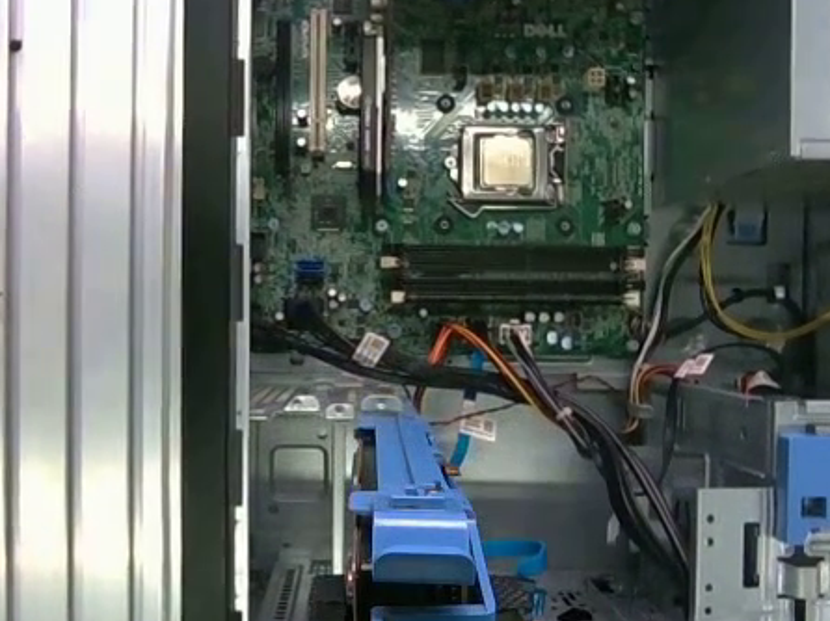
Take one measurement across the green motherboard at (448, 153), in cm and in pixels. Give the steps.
Real size ≈ 20.4 cm
Edge pixels: (438, 326), (457, 1)
Size in pixels = √((457 − 438)² + (326 − 1)²) = 326 px
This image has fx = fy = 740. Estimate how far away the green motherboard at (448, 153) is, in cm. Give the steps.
Distance from the camera = focal length × real size ÷ size in pixels = 740 × 20.4 ÷ 326 = 46.3 cm
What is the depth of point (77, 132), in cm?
47.4
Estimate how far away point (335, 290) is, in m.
0.454
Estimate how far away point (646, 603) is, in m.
0.450
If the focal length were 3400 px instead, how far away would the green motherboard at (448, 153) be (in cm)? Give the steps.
Distance from the camera = focal length × real size ÷ size in pixels = 3400 × 20.4 ÷ 326 = 212.8 cm
